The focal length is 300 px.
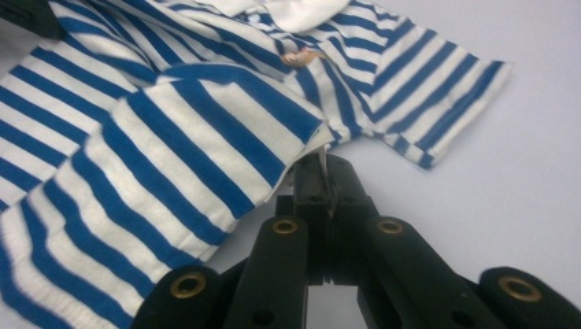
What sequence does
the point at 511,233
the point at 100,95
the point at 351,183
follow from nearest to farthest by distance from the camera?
the point at 351,183
the point at 511,233
the point at 100,95

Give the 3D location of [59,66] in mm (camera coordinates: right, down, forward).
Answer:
(-157, -66, 201)

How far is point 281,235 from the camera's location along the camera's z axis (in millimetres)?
66

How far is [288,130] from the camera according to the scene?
0.340 ft

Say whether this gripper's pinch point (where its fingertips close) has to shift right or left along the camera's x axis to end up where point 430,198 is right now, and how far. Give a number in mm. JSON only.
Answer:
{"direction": "right", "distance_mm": 72}

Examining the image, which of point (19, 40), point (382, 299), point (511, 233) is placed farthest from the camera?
point (19, 40)

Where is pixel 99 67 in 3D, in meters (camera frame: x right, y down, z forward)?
(-0.127, -0.064, 0.198)

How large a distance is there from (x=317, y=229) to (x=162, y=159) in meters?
0.058

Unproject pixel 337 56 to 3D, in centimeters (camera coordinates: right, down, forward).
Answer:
(3.5, -7.8, 21.7)

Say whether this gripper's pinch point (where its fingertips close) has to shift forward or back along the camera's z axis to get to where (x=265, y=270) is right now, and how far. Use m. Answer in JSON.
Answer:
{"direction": "back", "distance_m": 0.056}

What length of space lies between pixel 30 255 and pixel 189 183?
3.04 inches

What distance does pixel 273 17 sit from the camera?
9.25 inches

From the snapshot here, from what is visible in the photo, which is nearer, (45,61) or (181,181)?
(181,181)

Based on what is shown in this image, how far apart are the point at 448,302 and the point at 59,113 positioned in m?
0.229

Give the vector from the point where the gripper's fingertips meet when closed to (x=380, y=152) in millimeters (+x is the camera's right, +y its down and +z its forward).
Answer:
(47, -13, 70)

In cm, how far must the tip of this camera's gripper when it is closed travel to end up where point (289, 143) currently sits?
1.9

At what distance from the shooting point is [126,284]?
0.103m

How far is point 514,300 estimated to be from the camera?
0.051 metres

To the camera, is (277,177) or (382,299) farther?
(277,177)

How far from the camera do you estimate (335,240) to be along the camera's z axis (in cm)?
7.8

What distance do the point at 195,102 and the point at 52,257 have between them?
0.265 feet

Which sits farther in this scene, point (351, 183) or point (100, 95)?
point (100, 95)

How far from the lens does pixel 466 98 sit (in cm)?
20.5

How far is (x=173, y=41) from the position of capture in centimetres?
19.9

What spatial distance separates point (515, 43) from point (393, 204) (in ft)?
0.617

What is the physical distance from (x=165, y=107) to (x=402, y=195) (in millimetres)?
132

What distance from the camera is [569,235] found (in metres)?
0.162
